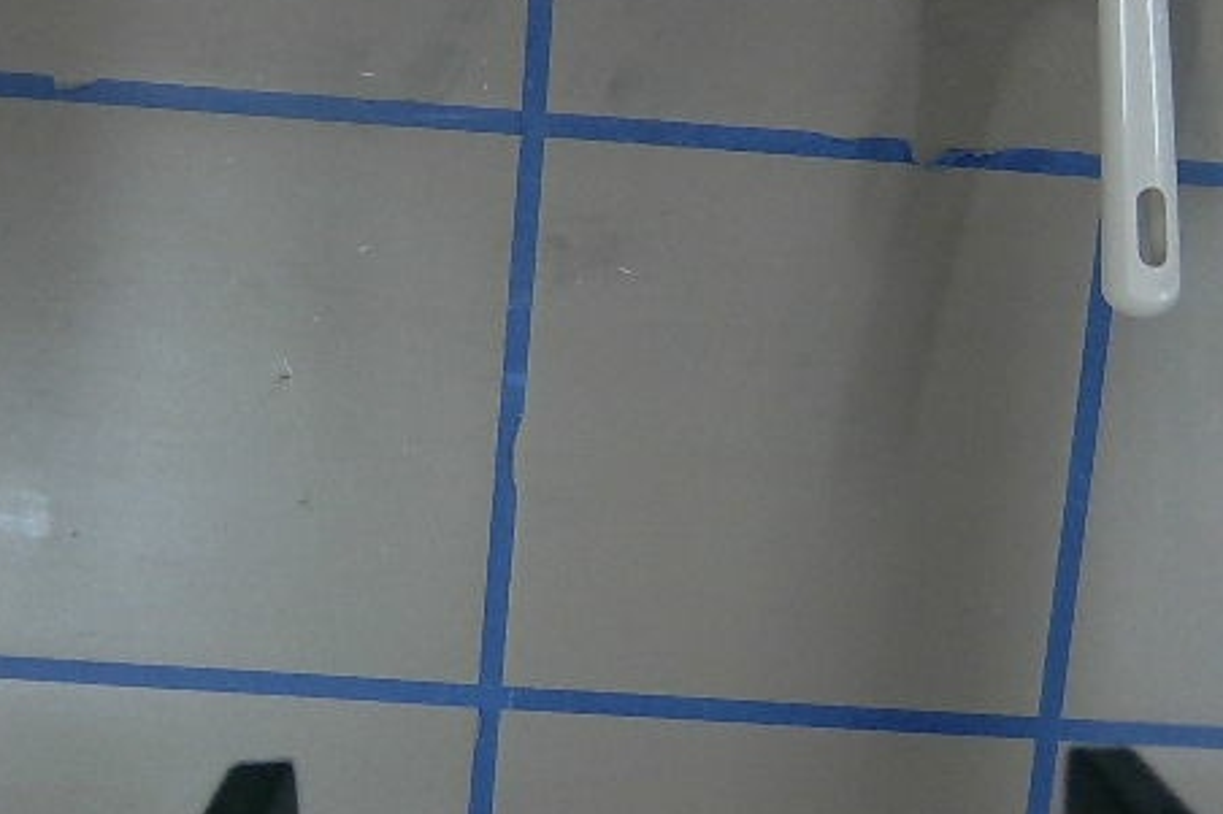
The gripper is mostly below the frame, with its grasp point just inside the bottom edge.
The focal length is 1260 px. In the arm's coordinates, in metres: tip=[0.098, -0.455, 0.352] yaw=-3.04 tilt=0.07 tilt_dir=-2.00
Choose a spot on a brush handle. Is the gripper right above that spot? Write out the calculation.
Brush handle: at (1143, 4)
Going straight down, the gripper lands at: (584, 437)
Offset right in the picture: about 0.201 m
Offset up in the picture: about 0.158 m
Picture right, in the arm's axes = (cos(yaw), sin(yaw)) = (cos(-3.04), sin(-3.04)) = (-0.995, -0.101)
Picture up, in the arm's axes = (-sin(yaw), cos(yaw)) = (0.101, -0.995)
Move = offset right * picture right + offset up * picture up = 0.201 * (-0.995, -0.101) + 0.158 * (0.101, -0.995) = (-0.184, -0.178) m
New position = tip + move = (0.098, -0.455) + (-0.184, -0.178) = (-0.086, -0.633) m
Distance to move = sqrt((-0.184)^2 + (-0.178)^2) = 0.256 m
Lined up (within 0.02 m)? 0.256 >= 0.02, so no
